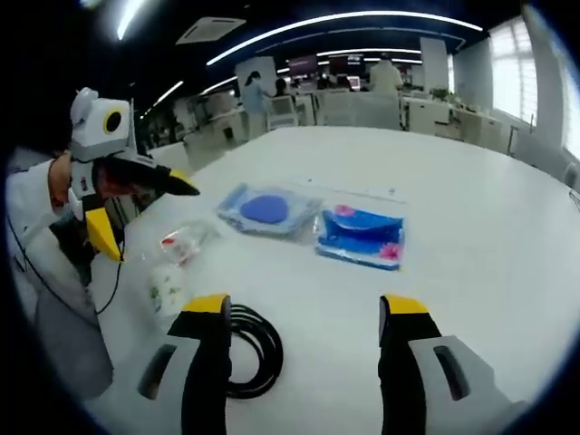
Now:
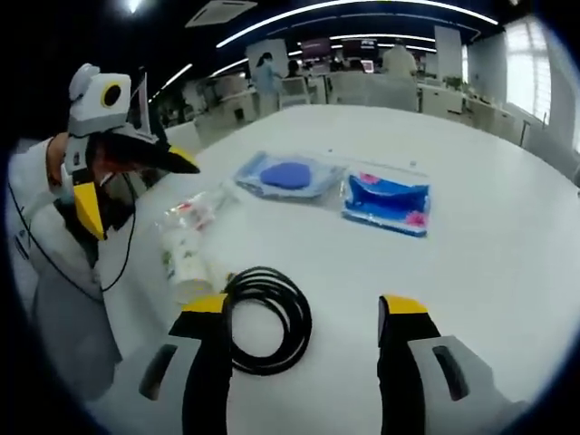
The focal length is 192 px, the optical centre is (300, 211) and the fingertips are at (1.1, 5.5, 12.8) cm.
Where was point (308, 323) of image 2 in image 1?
[279, 354]
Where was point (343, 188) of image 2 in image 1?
[317, 225]
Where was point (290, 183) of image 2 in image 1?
[267, 218]
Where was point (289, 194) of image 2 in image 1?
[266, 229]
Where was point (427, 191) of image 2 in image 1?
[401, 224]
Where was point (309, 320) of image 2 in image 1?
[281, 352]
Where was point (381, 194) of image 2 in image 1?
[354, 229]
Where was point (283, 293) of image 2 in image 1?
[257, 327]
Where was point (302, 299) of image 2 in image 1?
[274, 333]
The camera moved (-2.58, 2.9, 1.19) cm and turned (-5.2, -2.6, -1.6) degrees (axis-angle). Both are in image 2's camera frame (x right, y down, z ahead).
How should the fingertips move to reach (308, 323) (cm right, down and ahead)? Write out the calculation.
Match in image 1: (279, 354)
Lens distortion: too large to triangulate
Depth by eye ≈ 16.0 cm
Right of the camera ≈ 0.8 cm
Down from the camera ≈ 10.6 cm
From the fingertips = (right, down, depth) − fingertips = (0.8, 10.6, 16.0) − (1.1, 5.5, 12.8) = (-0.3, 5.1, 3.2) cm
Would the fingertips close on that exact spot? no
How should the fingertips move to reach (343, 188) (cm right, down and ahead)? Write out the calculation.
Match in image 1: (317, 225)
Lens distortion: small
Corrected for the turn = (317, 225) rotated by (5.2, 2.6, 1.6) degrees = (326, 208)
Disparity in y = 208 − 188 = 20 px
Pixels from centre = 208 − 211 = -3 px
Depth = (focal length × move down − pixels from centre × move ahead) ÷ disparity = (192 × 2.9 − (-3) × 1.19) ÷ 20 = (556.8 − (-3.57)) ÷ 20 = 560.37 ÷ 20 = 28.0 cm
Right of the camera ≈ 6.5 cm
Down from the camera ≈ -3.4 cm
From the fingertips = (right, down, depth) − fingertips = (6.5, -3.4, 28.0) − (1.1, 5.5, 12.8) = (5.4, -8.9, 15.2) cm
Would the fingertips close on that exact spot? no
